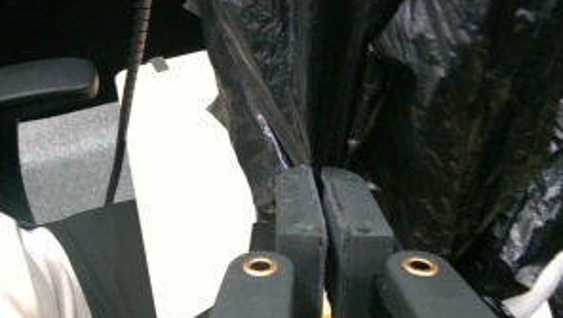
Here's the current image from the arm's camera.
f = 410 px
**Report the depth value at point column 78, row 136. Report lengths in m.**
1.570 metres.

**What depth would a depth sensor at the camera report for point column 12, row 187, in m?**
0.545 metres.

**Need depth of point column 232, row 172 from the camera. Report lengths in m.**
0.432 metres.

**In this picture, how far from the camera is point column 423, row 269, in m?**
0.070 metres.

